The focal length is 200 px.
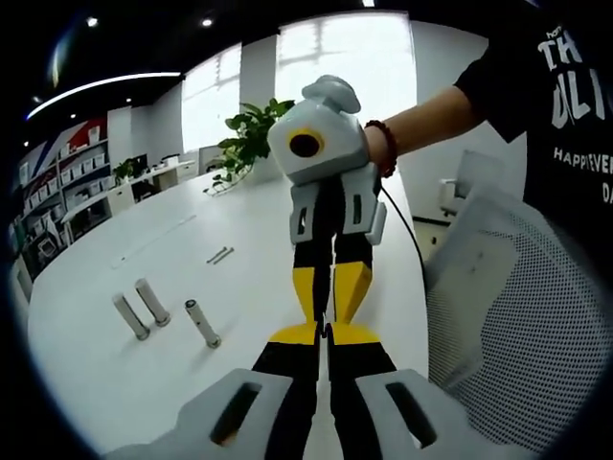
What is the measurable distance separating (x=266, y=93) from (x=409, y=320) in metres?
3.00

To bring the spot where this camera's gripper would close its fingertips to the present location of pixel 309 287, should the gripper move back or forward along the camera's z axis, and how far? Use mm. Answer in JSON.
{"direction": "forward", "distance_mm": 28}

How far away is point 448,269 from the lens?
0.812 ft

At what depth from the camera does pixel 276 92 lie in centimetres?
221.2

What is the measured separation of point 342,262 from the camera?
144mm

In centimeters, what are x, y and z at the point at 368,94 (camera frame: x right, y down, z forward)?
(58.0, -166.1, 195.6)

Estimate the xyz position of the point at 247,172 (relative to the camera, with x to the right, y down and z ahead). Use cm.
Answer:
(-28.6, -24.8, 75.1)

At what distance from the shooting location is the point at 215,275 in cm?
28.6

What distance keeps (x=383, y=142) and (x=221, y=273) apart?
0.959 ft

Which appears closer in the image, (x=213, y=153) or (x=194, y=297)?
(x=194, y=297)

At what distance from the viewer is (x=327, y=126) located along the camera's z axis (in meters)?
0.13

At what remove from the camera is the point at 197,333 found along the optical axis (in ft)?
0.62

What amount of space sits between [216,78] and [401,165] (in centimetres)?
344.1

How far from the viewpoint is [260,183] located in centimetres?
80.2

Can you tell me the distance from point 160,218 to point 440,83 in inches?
109.33

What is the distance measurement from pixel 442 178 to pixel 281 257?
2414 millimetres

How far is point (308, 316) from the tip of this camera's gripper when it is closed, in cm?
2.4

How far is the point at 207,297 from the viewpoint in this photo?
0.24 metres

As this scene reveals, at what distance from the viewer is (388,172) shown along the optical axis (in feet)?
0.72

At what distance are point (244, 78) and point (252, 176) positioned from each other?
2.61 meters

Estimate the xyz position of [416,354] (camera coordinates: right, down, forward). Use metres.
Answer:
(0.101, 0.125, 0.169)

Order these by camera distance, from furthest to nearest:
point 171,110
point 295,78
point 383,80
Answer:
point 171,110 > point 295,78 > point 383,80

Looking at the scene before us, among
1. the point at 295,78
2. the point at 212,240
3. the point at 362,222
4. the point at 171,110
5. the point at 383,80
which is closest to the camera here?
the point at 362,222

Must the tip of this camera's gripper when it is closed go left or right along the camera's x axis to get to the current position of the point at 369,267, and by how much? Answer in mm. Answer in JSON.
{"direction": "right", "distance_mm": 32}

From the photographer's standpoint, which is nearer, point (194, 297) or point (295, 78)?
point (194, 297)

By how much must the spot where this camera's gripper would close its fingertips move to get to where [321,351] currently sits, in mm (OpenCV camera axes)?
(-2, 60, 68)

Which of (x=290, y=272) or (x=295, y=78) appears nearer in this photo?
(x=290, y=272)
